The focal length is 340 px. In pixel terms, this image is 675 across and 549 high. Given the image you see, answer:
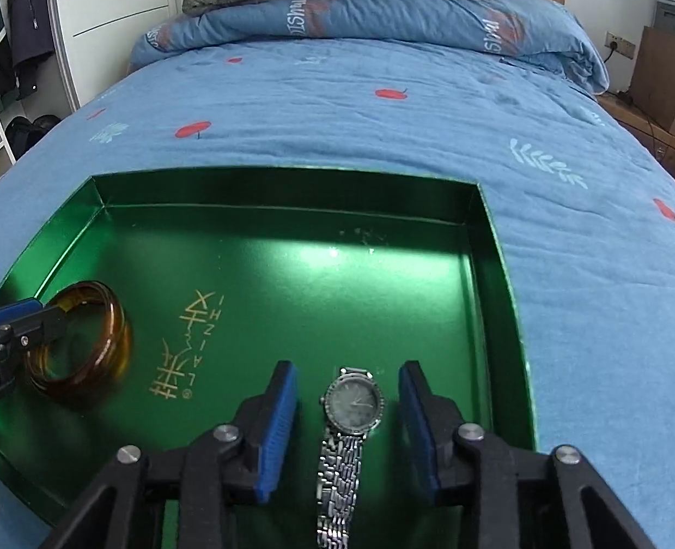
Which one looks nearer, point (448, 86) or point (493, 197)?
point (493, 197)

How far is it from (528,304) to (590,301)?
5.1 centimetres

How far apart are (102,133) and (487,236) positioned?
527mm

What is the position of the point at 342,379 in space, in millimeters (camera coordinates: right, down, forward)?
(2, 40, 123)

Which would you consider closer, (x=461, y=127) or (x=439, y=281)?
(x=439, y=281)

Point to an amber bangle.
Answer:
[120,333]

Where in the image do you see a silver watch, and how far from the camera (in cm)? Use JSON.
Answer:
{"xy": [353, 404], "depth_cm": 11.9}

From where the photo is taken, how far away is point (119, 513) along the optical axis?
0.150ft

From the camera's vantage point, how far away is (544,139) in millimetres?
329

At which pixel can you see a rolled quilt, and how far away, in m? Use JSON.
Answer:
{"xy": [353, 23], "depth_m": 0.719}

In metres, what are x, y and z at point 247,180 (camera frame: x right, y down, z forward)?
(-0.059, -0.061, 0.206)

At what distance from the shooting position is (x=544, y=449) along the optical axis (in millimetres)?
111

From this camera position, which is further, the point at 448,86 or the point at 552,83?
the point at 552,83

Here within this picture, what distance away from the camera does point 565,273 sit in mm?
181

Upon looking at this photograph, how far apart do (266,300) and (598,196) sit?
0.316 metres

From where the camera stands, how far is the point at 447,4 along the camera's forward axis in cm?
65.6

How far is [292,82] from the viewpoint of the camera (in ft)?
1.454

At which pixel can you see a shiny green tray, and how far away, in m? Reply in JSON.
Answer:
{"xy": [287, 192], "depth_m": 0.208}

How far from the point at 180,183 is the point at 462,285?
0.643 feet

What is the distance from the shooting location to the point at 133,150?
0.314 metres

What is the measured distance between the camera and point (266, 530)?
95mm
